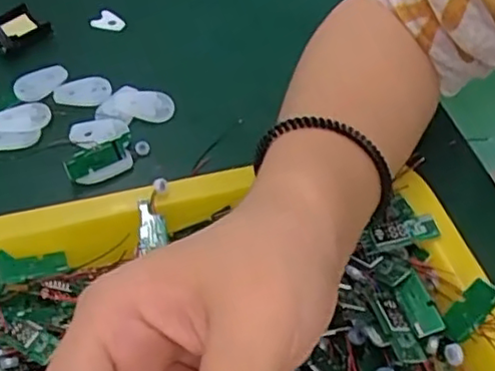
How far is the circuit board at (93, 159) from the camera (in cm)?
36.0
